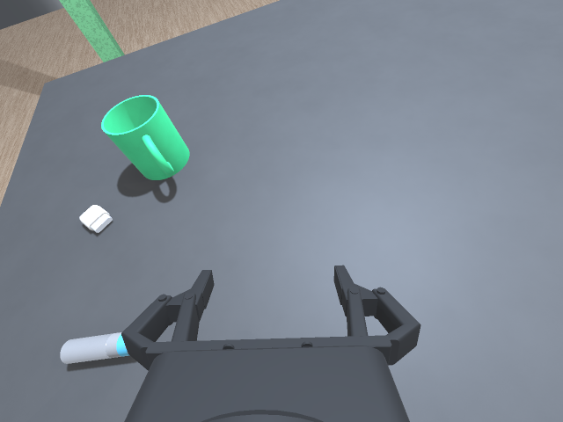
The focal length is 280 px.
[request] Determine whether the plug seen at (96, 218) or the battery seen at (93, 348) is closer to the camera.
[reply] the battery
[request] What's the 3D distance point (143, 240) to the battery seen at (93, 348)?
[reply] 12.2 centimetres
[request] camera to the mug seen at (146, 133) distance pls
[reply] 32.9 centimetres
